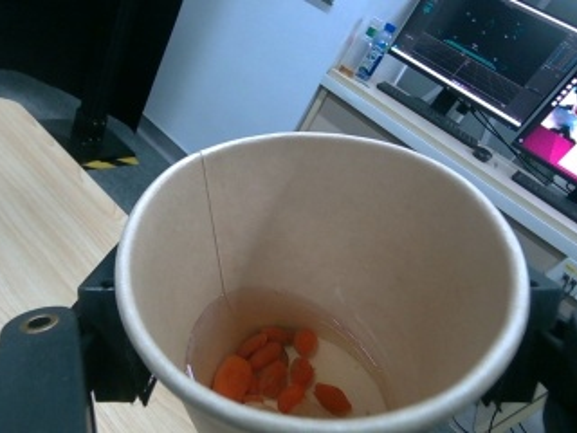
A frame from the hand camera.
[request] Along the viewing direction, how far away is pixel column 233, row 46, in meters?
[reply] The depth is 1.520 meters.
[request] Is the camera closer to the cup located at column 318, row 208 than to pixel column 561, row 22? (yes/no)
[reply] yes
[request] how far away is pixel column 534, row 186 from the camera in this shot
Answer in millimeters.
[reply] I'd estimate 1284 millimeters.
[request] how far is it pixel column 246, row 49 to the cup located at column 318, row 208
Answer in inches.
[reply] Roughly 60.5 inches.
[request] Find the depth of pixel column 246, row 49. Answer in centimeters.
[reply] Estimated at 150.1 centimeters.
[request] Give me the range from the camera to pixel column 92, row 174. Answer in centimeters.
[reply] Looks like 146.7 centimeters.
